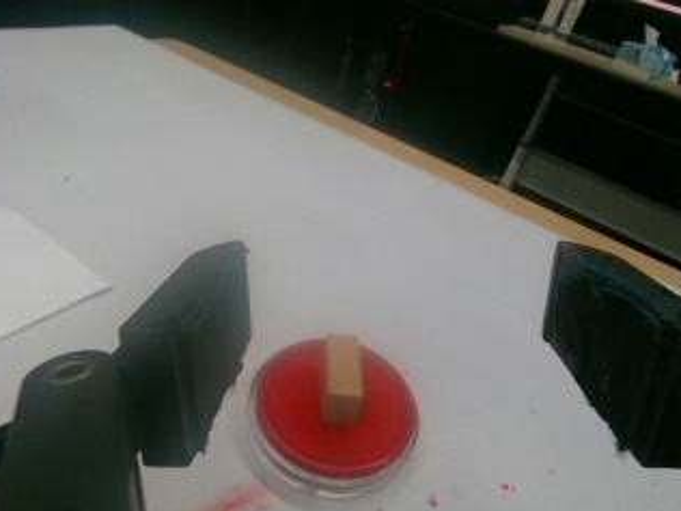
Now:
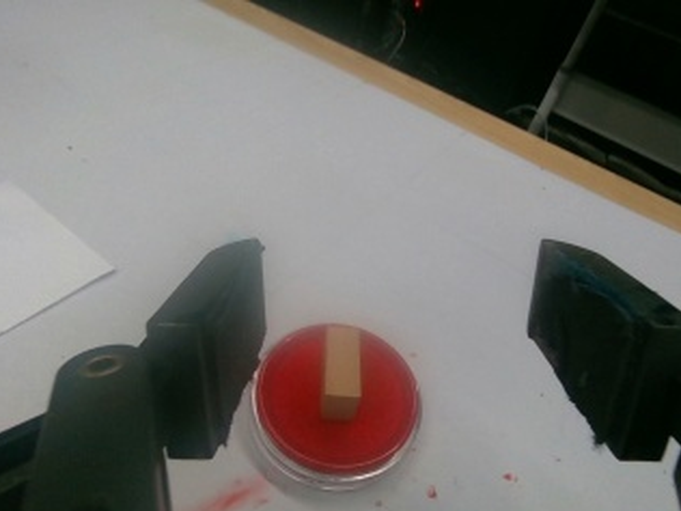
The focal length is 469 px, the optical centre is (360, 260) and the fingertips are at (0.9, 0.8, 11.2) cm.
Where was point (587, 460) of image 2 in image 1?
[580, 472]
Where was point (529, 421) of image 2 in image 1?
[522, 435]
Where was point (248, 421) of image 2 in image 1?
[246, 427]
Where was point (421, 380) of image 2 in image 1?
[416, 395]
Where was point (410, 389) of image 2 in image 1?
[408, 400]
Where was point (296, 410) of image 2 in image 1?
[296, 415]
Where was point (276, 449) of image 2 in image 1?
[277, 453]
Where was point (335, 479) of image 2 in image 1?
[336, 484]
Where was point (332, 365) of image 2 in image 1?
[334, 366]
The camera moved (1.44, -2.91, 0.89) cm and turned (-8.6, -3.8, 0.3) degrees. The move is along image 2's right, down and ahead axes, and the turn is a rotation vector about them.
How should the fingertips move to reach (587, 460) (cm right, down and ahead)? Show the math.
Same point in image 1: (580, 472)
Lens distortion: small
With the camera's turn undone = (580, 472) rotated by (8.6, 3.8, -0.3) degrees = (607, 396)
Disparity in y = 396 − 460 = -64 px
Pixels from centre = 396 − 260 = 136 px
Depth = (focal length × move down − pixels from centre × move ahead) / disparity = (469 × (-2.91) − 136 × 0.89) / (-64) = (-1364.79 − 121.04) / (-64) = -1485.83 / (-64) = 23.2 cm
Right of the camera ≈ 11.3 cm
Down from the camera ≈ 10.0 cm
Offset = (right, down, depth) − fingertips = (11.3, 10.0, 23.2) − (0.9, 0.8, 11.2) = (10.4, 9.2, 12.0) cm
Between the fingers? no
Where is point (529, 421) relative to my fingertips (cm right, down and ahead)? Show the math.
Same point in image 1: (522, 435)
Lens distortion: small
With the camera's turn undone = (522, 435) rotated by (8.6, 3.8, -0.3) degrees = (551, 361)
Disparity in y = 361 − 421 = -60 px
Pixels from centre = 361 − 260 = 101 px
Depth = (focal length × move down − pixels from centre × move ahead) / disparity = (469 × (-2.91) − 101 × 0.89) / (-60) = (-1364.79 − 89.89) / (-60) = -1454.68 / (-60) = 24.2 cm
Right of the camera = (x − centre x) × depth / focal length = (529 − 360) × 24.2 / 469 = 8.7 cm
Down from the camera = (y − centre y) × depth / focal length = (421 − 260) × 24.2 / 469 = 8.3 cm
Offset = (right, down, depth) − fingertips = (8.7, 8.3, 24.2) − (0.9, 0.8, 11.2) = (7.8, 7.5, 13.0) cm
Between the fingers? no
